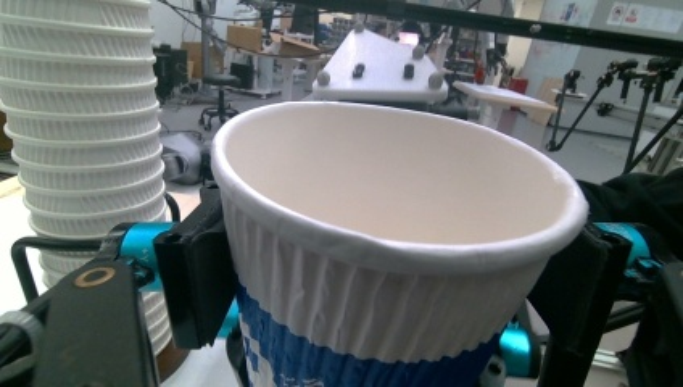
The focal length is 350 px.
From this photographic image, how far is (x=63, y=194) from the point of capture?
0.196 metres

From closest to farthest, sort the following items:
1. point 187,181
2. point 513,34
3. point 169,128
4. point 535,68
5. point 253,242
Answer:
point 253,242 < point 513,34 < point 187,181 < point 169,128 < point 535,68

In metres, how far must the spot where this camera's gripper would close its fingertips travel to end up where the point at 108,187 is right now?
0.173

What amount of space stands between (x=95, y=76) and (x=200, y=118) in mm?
3278

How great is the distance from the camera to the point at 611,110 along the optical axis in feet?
6.291

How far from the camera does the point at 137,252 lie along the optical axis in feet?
0.239

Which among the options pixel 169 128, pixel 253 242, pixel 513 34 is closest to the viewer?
pixel 253 242

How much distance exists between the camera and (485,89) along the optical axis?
274.5 centimetres

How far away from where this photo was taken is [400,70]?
143mm

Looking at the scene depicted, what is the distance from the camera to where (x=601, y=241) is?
0.066 meters

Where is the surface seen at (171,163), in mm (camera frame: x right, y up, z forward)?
(-873, 152, 1788)

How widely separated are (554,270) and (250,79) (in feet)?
14.030

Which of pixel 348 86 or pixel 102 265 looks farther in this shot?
pixel 348 86

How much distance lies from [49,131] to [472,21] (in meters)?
0.923

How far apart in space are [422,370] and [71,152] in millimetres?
215

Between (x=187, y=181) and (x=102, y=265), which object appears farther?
(x=187, y=181)

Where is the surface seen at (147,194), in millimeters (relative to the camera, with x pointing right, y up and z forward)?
(-126, -1, 226)

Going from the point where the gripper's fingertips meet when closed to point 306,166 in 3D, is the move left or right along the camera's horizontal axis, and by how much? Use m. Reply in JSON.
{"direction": "left", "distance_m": 0.019}

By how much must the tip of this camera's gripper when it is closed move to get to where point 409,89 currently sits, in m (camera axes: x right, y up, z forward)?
(0.017, 0.048, 0.024)

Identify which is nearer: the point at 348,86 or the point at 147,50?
the point at 348,86

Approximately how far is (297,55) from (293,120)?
243.4 cm

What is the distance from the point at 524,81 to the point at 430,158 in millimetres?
4420

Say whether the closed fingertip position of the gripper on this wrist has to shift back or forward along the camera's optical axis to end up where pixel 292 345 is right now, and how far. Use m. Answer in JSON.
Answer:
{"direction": "back", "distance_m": 0.050}

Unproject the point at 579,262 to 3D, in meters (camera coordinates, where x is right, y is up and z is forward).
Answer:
(0.047, -0.014, 0.068)

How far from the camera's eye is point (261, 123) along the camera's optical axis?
84 mm

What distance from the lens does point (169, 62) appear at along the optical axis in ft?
12.203

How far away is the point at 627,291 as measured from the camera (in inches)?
2.63
